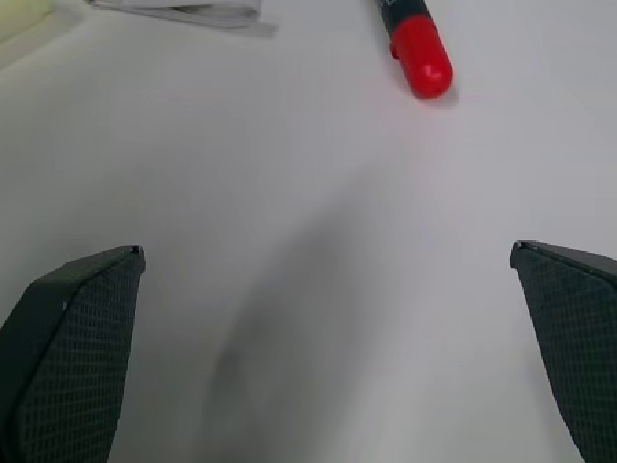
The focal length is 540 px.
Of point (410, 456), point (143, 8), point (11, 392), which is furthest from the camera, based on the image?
point (143, 8)

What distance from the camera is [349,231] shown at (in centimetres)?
16.6

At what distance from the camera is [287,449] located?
0.125 metres

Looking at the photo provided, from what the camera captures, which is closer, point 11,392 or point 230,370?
point 11,392

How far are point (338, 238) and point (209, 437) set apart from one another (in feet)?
0.225

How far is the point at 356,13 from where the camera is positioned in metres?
0.235

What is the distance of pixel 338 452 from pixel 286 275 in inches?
1.91

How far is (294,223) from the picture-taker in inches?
6.43

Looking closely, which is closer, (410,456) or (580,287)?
(580,287)

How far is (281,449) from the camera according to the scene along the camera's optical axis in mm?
125

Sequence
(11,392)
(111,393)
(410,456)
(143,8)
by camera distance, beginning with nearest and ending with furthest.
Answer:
(11,392) < (111,393) < (410,456) < (143,8)

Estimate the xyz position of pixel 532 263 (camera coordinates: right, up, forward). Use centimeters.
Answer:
(4.0, -0.6, 9.8)

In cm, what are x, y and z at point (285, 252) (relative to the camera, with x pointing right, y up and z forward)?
(-0.7, -0.6, 15.6)

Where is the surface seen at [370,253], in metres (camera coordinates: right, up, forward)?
(0.018, -0.006, 0.162)

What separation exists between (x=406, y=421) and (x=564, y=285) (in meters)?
0.063

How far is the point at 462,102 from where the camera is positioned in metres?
0.218

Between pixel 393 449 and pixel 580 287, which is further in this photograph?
pixel 393 449

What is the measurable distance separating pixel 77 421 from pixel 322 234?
10.4 centimetres

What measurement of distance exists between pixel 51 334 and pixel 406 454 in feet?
0.309

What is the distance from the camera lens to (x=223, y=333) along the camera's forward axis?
138 millimetres

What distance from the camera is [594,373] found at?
7.9 centimetres

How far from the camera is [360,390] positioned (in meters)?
0.137

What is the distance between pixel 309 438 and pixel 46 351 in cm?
8.1
